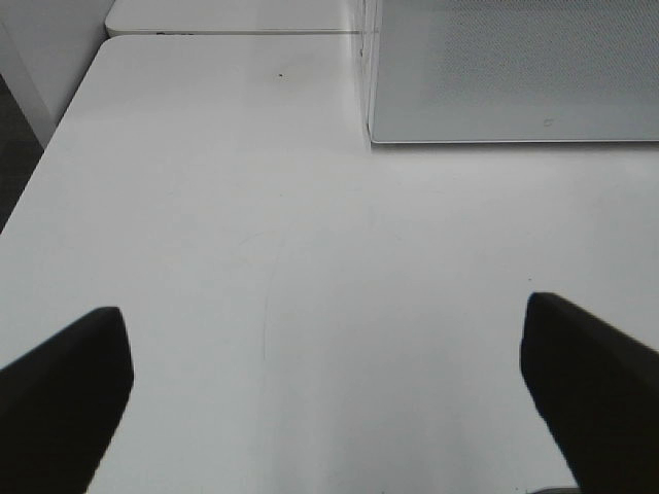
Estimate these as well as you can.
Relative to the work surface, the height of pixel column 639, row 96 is 7.1 cm.
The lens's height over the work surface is 36.6 cm.
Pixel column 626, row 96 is 7.1 cm above the work surface.
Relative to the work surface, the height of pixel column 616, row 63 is 10.7 cm.
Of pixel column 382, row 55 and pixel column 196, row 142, pixel column 382, row 55 is higher.
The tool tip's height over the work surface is 25.3 cm.
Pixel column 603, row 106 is 5.9 cm above the work surface.
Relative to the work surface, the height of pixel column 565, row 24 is 14.4 cm.
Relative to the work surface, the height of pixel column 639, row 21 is 14.7 cm.
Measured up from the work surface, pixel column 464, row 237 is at 0.0 cm.
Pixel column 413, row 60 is 11.4 cm above the work surface.
